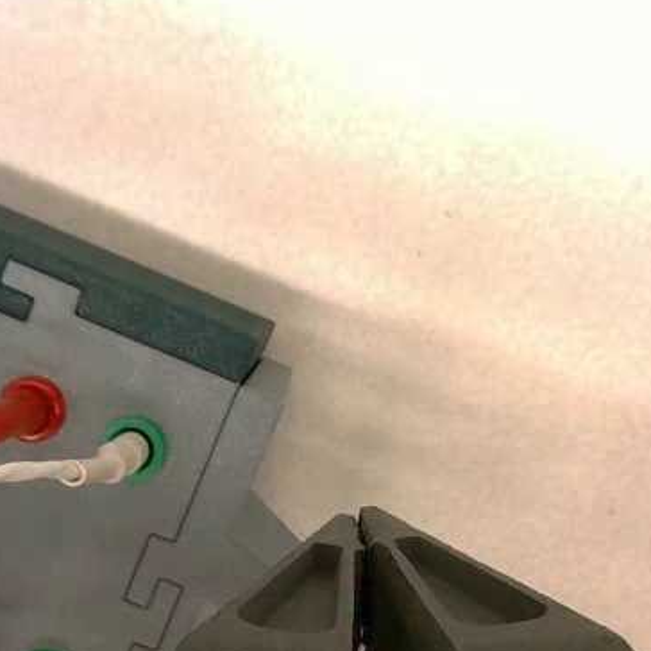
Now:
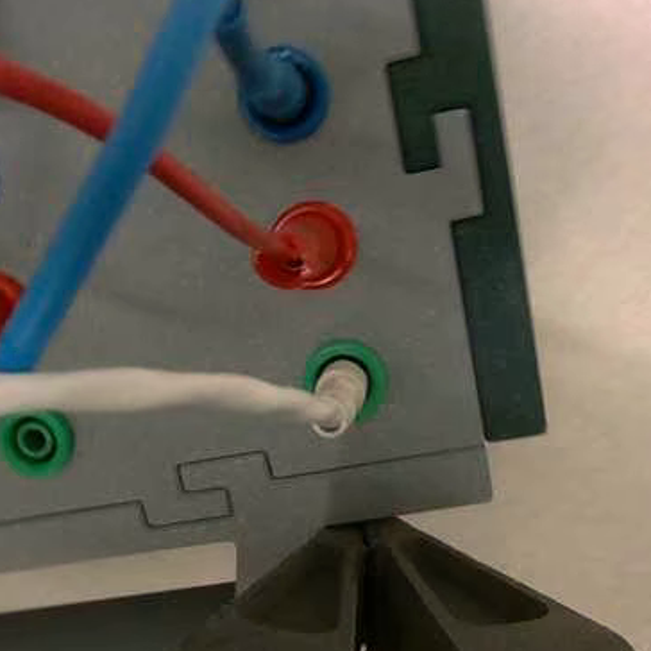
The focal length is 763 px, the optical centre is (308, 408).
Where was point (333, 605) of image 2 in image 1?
on the gripper
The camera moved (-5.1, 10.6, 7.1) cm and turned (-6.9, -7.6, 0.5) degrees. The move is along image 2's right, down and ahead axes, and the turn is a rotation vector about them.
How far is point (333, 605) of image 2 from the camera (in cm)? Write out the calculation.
Match in image 1: it moves with the camera, so can't triangulate
Depth ~ 9.4 cm
